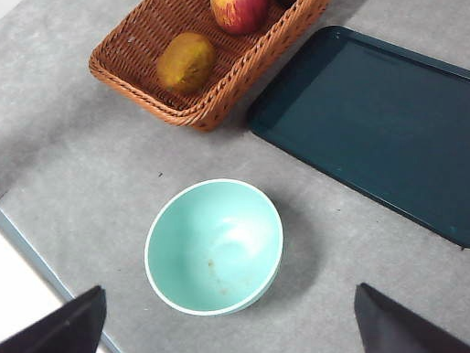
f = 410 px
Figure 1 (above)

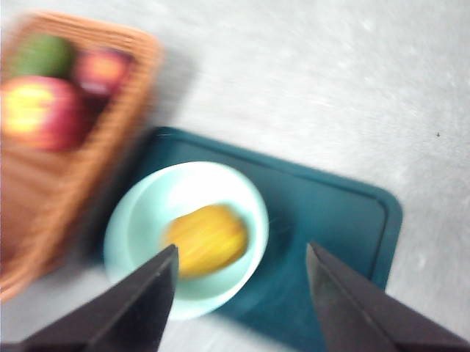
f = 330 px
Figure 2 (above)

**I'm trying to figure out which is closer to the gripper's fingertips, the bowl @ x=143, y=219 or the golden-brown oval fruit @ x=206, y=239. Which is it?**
the golden-brown oval fruit

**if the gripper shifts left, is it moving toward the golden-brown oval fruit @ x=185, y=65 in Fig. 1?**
yes

